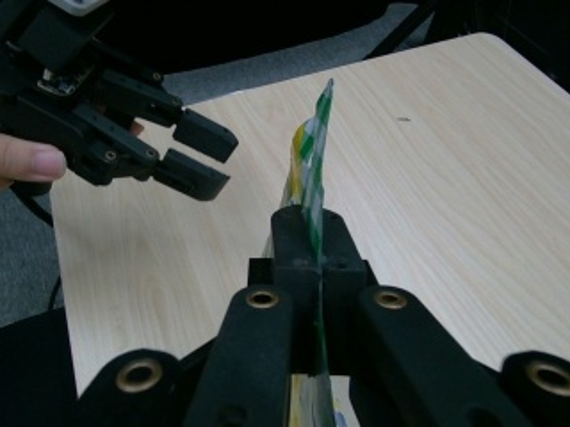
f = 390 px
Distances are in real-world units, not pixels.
The spot at pixel x=20, y=271 lies at a distance from the spot at pixel x=202, y=337 of about 0.90 meters.
Comparing how far the spot at pixel x=209, y=185 and the spot at pixel x=344, y=298 are from the camera, the nearer is the spot at pixel x=344, y=298.
The depth at the spot at pixel x=401, y=120 is 0.44 meters.
The spot at pixel x=9, y=171 is at a depth of 0.19 meters.
The spot at pixel x=202, y=337 lies at roughly 0.30 meters from the camera.
